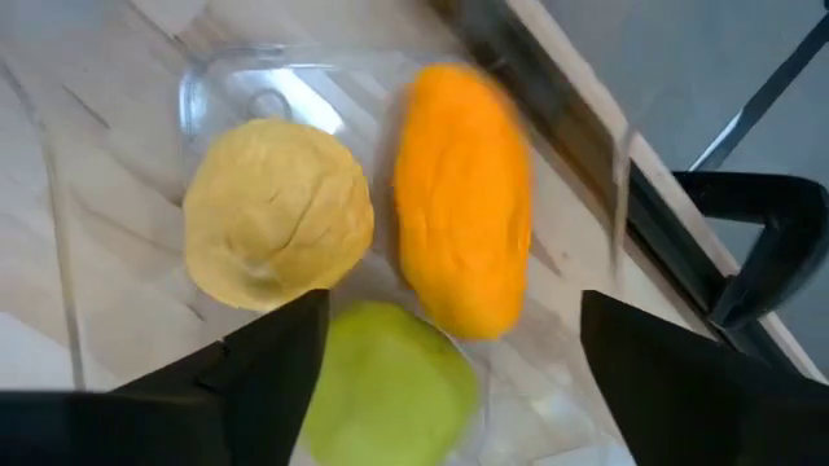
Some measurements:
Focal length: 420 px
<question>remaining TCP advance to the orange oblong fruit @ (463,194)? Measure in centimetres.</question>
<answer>Still 6.0 centimetres.</answer>
